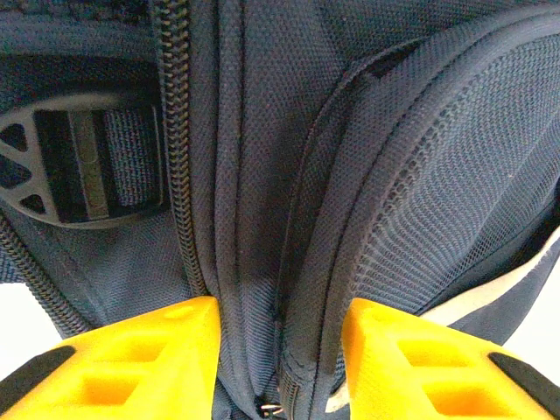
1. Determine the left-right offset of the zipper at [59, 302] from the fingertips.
That's 2.5 inches to the left.
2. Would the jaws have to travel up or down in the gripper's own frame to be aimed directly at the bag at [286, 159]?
Move the gripper up.
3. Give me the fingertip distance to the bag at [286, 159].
Something like 1.7 inches.
